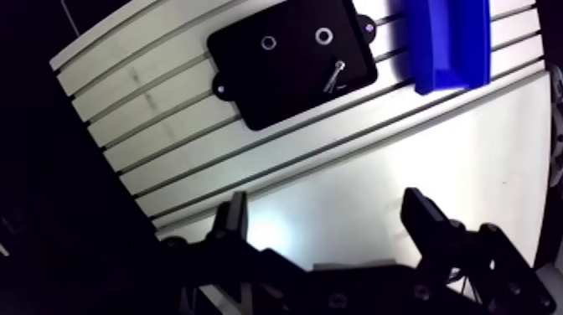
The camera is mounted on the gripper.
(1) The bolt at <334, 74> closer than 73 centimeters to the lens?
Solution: Yes.
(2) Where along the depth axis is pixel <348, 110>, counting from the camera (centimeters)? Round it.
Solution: Approximately 46 centimeters.
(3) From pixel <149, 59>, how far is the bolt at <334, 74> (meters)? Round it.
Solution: Approximately 0.26 meters.
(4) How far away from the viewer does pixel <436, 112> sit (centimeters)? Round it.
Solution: Approximately 47 centimeters.
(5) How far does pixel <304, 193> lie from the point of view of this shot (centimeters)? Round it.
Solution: Approximately 51 centimeters.
